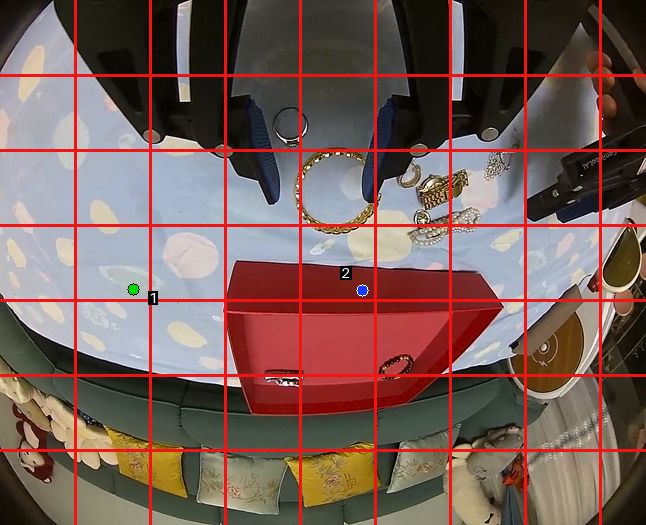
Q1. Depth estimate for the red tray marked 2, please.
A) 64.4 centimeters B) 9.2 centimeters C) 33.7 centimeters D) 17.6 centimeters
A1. D) 17.6 centimeters

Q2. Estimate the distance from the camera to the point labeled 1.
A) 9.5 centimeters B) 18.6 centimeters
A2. B) 18.6 centimeters

